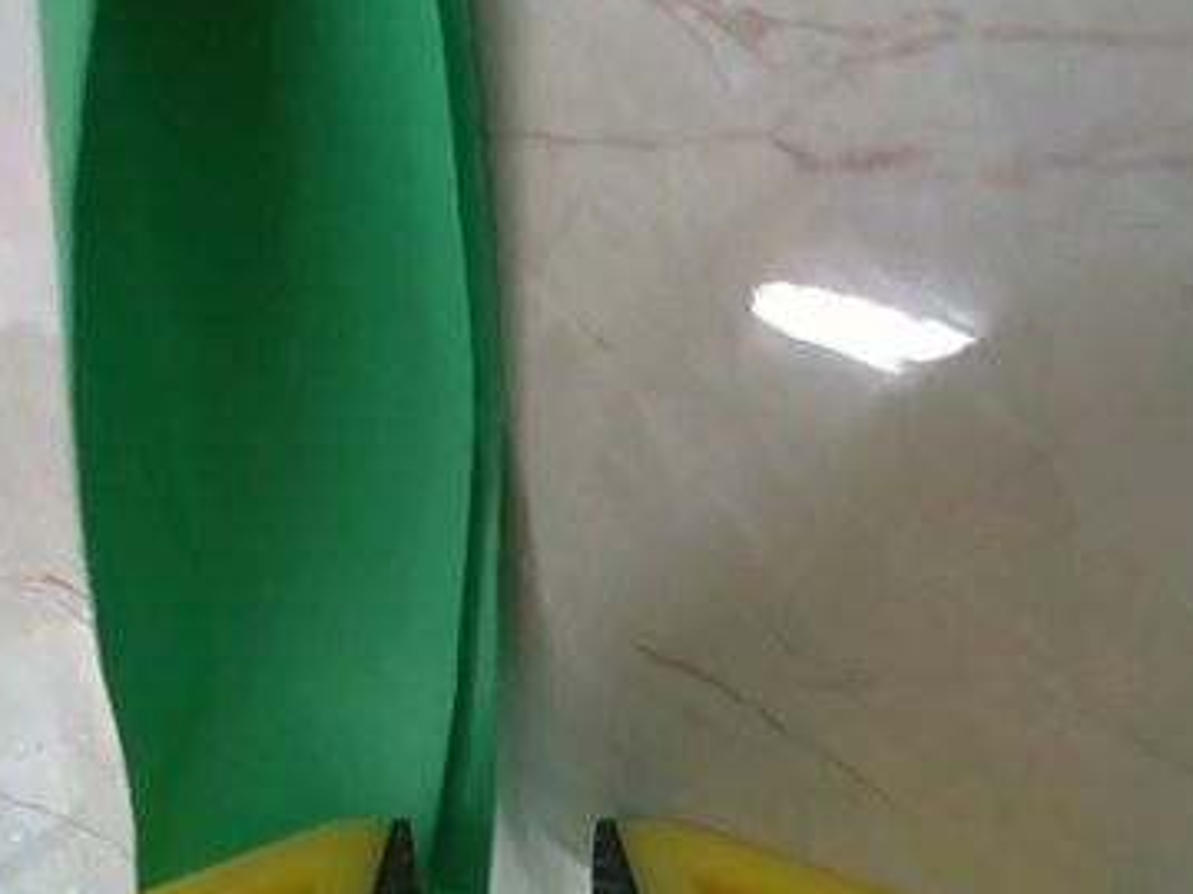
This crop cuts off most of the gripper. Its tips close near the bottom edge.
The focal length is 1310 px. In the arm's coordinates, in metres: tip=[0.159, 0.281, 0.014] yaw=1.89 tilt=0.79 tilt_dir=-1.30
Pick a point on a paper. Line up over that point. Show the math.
Paper: at (266, 326)
Going straight down, the gripper lands at: (569, 835)
Gap right in the picture ~ -0.025 m
Gap up in the picture ~ 0.036 m
Picture right, in the arm's axes = (cos(yaw), sin(yaw)) = (cos(1.89), sin(1.89)) = (-0.314, 0.949)
Picture up, in the arm's axes = (-sin(yaw), cos(yaw)) = (-0.949, -0.314)
Move = gap right * picture right + gap up * picture up = -0.025 * (-0.314, 0.949) + 0.036 * (-0.949, -0.314) = (-0.026, -0.035) m
New position = tip + move = (0.159, 0.281) + (-0.026, -0.035) = (0.133, 0.246) m
Length of the move = sqrt((-0.026)**2 + (-0.035)**2) = 0.044 m
Already lined up (within 0.02 m)? 0.044 >= 0.02, so no
